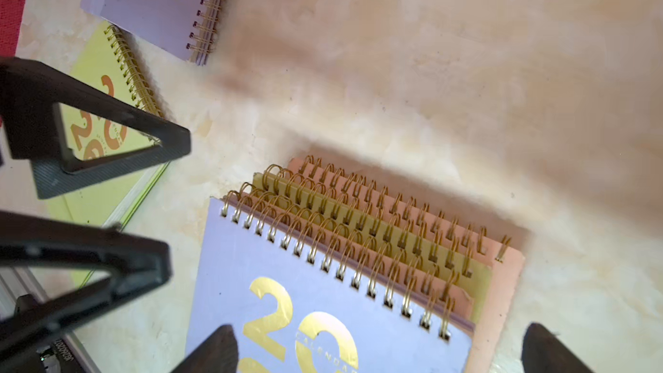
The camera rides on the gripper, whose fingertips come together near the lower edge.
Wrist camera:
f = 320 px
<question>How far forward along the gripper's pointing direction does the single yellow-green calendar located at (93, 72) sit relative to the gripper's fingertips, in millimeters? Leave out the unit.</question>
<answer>251</answer>
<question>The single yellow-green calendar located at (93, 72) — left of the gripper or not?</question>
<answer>yes</answer>
